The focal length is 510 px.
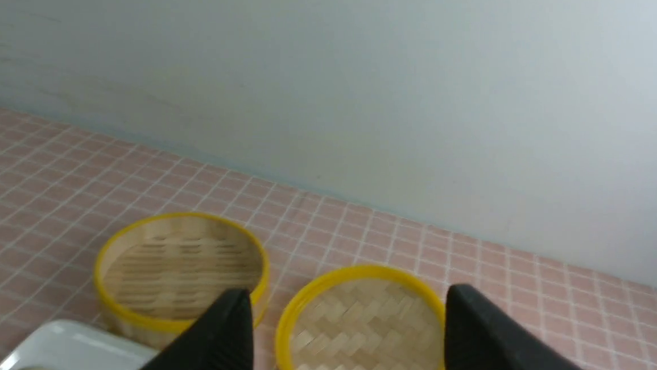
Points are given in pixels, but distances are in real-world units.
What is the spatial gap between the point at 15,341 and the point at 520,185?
745mm

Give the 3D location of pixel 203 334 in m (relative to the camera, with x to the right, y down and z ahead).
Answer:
(-0.022, 0.027, 0.092)

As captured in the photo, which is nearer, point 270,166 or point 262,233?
point 262,233

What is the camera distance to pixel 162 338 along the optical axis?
61.5 cm

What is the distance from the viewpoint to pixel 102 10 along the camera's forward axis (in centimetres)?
93.6

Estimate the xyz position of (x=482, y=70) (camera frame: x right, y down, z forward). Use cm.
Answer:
(22.4, -16.7, 75.9)

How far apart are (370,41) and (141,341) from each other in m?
0.53

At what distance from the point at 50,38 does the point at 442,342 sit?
91.5 cm

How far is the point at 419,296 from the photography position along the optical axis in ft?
2.25

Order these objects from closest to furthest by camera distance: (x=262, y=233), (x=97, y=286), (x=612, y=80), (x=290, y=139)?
(x=97, y=286), (x=612, y=80), (x=262, y=233), (x=290, y=139)

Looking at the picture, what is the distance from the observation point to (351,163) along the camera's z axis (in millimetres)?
924

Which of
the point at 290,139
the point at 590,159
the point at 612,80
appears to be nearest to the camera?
the point at 612,80

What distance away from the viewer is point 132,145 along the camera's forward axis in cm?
103.6

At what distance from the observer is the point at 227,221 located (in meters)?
0.78

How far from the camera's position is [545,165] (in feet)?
2.63

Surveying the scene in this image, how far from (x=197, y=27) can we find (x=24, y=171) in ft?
1.31

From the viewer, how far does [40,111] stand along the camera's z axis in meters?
1.13

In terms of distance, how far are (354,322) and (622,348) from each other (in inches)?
15.74

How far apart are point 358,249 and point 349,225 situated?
6.7 cm

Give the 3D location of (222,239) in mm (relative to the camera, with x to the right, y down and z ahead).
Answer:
(-161, 84, 784)

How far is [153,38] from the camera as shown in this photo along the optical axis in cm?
93.1

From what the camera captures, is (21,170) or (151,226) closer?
(151,226)
